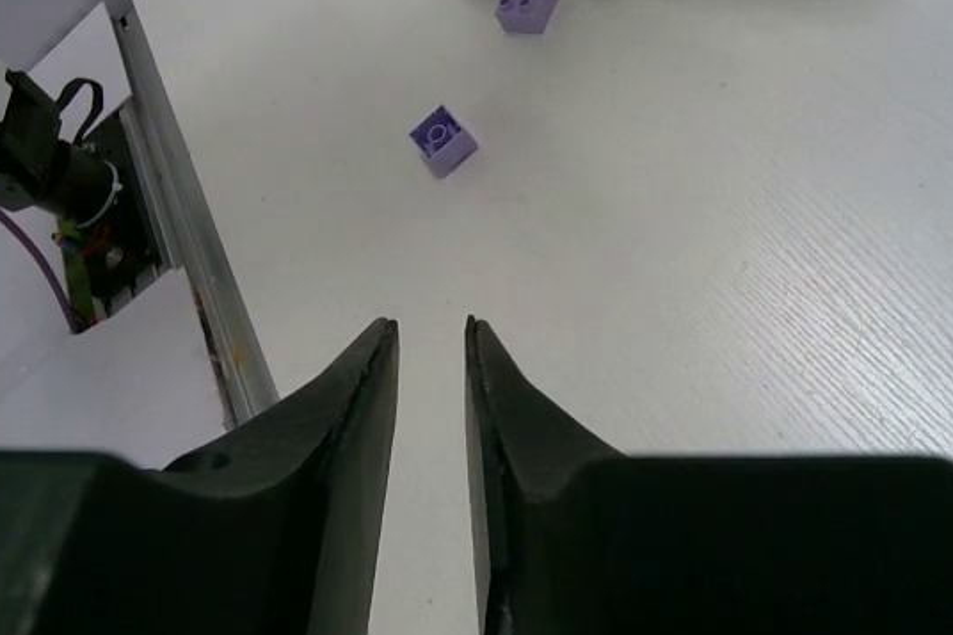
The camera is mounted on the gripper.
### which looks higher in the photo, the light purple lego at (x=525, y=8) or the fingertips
The light purple lego at (x=525, y=8)

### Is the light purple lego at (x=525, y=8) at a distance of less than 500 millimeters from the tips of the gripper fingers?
Yes

